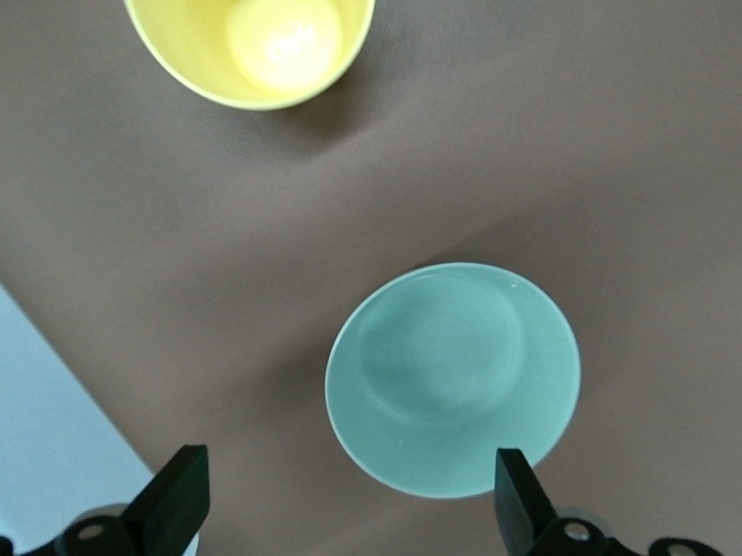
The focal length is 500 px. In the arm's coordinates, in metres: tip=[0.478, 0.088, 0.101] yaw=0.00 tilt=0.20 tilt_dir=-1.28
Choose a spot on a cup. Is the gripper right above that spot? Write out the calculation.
Cup: pixel (258, 35)
Going straight down, the gripper lands at: (354, 337)
Offset right in the image ≈ -0.039 m
Offset up in the image ≈ 0.148 m
Image right, in the arm's axes = (cos(yaw), sin(yaw)) = (cos(0.00), sin(0.00)) = (1.000, 0.000)
Image up, in the arm's axes = (-sin(yaw), cos(yaw)) = (0.000, 1.000)
Move = offset right × image right + offset up × image up = -0.039 × (1.000, 0.000) + 0.148 × (0.000, 1.000) = (-0.039, 0.148) m
New position = tip + move = (0.478, 0.088) + (-0.039, 0.148) = (0.439, 0.236) m
Length of the move = √((-0.039)² + 0.148²) = 0.153 m
Lined up (within 0.02 m)? 0.153 ≥ 0.02, so no
